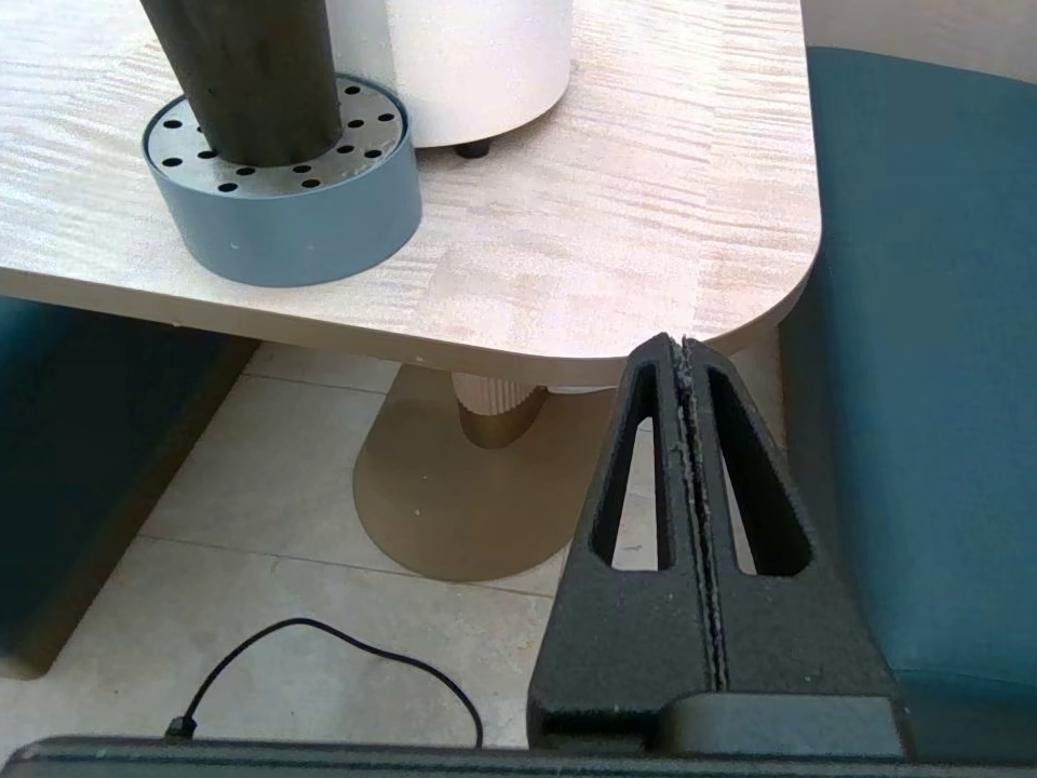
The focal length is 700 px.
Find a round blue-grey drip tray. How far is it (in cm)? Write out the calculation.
Position in the image: (294, 225)
Opposite edges: (166, 201), (414, 168)
Size in the image = sqrt((414 - 166)**2 + (201 - 168)**2) = 250 px
True size ~ 11.0 cm
Distance from the camera = focal length * true size / size in the image = 700 * 11.0 / 250 = 30.8 cm
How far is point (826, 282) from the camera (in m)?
0.882
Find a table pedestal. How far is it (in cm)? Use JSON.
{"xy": [467, 506], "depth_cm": 109.7}
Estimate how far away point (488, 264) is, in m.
0.355
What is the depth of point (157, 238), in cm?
34.8
